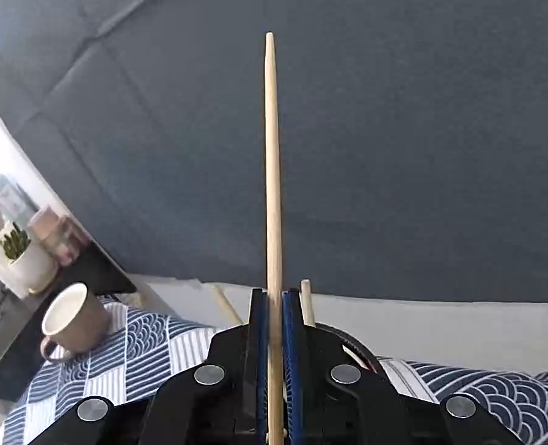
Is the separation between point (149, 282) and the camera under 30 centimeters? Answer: No.
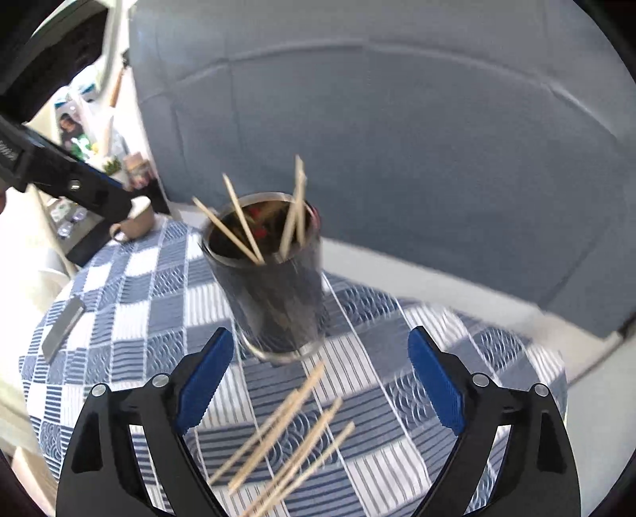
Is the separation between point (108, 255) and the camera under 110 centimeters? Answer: Yes.
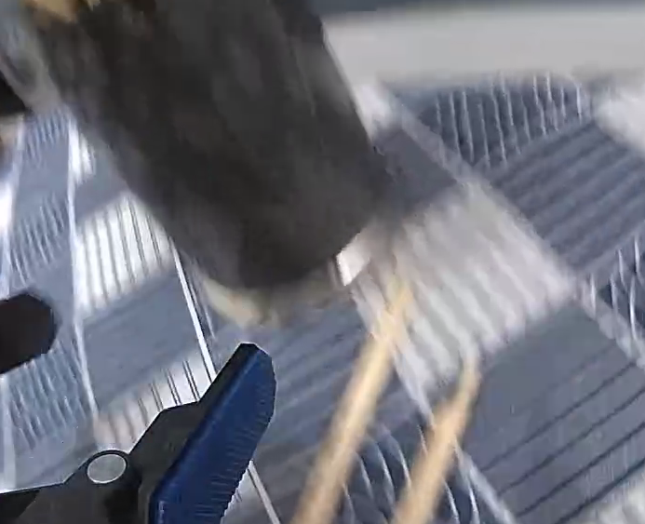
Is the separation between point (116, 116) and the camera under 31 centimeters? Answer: Yes.
